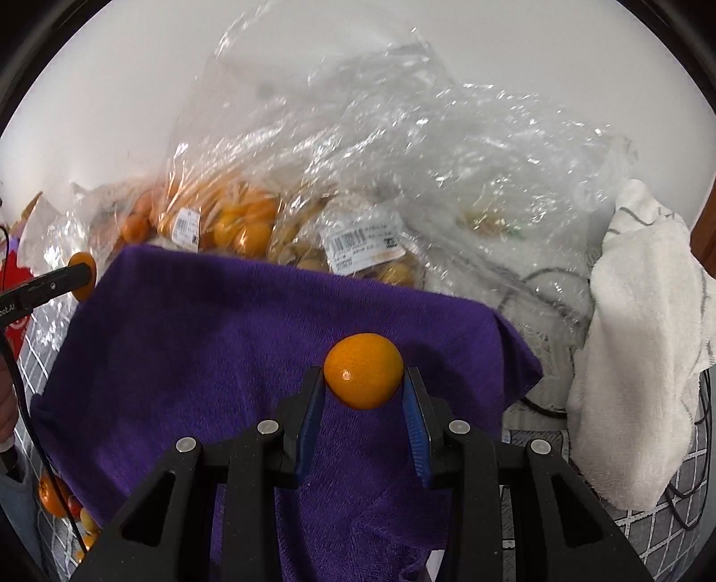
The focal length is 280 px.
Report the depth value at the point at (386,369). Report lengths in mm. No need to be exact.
106
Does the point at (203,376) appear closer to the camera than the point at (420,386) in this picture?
No
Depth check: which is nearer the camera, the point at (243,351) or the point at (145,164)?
point at (243,351)
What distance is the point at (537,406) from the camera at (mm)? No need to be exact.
137
